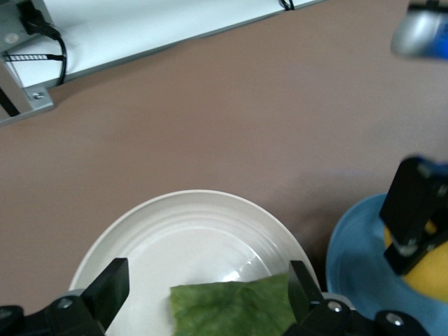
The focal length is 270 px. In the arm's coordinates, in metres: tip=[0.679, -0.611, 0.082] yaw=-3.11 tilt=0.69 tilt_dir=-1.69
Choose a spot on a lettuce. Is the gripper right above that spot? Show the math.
Lettuce: at (231, 309)
Spot straight below the gripper: (205, 291)
Offset right in the picture ≈ 0.021 m
Offset up in the picture ≈ -0.013 m
Picture right, in the arm's axes = (cos(yaw), sin(yaw)) = (cos(-3.11), sin(-3.11)) = (-1.000, -0.032)
Picture up, in the arm's axes = (-sin(yaw), cos(yaw)) = (0.032, -1.000)
Move = offset right × picture right + offset up × picture up = 0.021 × (-1.000, -0.032) + (-0.013) × (0.032, -1.000) = (-0.021, 0.012) m
New position = tip + move = (0.679, -0.611) + (-0.021, 0.012) = (0.658, -0.599) m
Distance to move = √((-0.021)² + 0.012²) = 0.024 m
Lined up (within 0.02 m)? 0.024 ≥ 0.02, so no
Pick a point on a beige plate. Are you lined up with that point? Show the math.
Beige plate: at (176, 224)
Spot straight below the gripper: (205, 291)
Offset right in the picture ≈ -0.028 m
Offset up in the picture ≈ 0.061 m
Picture right, in the arm's axes = (cos(yaw), sin(yaw)) = (cos(-3.11), sin(-3.11)) = (-1.000, -0.032)
Picture up, in the arm's axes = (-sin(yaw), cos(yaw)) = (0.032, -1.000)
Move = offset right × picture right + offset up × picture up = -0.028 × (-1.000, -0.032) + 0.061 × (0.032, -1.000) = (0.030, -0.060) m
New position = tip + move = (0.679, -0.611) + (0.030, -0.060) = (0.709, -0.671) m
Distance to move = √(0.030² + (-0.060)²) = 0.067 m
Lined up (within 0.02 m)? 0.067 ≥ 0.02, so no
